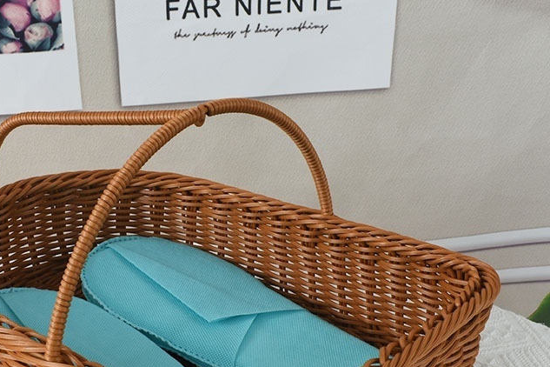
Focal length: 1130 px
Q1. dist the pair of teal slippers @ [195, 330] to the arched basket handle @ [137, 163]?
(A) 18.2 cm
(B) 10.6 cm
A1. (A) 18.2 cm

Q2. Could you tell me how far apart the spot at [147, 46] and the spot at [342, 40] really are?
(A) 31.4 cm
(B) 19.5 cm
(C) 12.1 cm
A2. (B) 19.5 cm

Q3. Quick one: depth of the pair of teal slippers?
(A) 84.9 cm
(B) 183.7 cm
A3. (A) 84.9 cm

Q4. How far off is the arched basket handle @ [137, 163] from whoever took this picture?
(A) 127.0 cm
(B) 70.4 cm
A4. (B) 70.4 cm

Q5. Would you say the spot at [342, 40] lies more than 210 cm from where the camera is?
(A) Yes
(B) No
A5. (B) No

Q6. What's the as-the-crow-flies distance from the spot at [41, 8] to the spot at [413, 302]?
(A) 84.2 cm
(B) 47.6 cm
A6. (B) 47.6 cm

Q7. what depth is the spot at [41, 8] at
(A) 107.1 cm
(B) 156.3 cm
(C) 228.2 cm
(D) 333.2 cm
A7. (A) 107.1 cm

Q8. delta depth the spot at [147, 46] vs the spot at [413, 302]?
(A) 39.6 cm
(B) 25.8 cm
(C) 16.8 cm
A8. (B) 25.8 cm

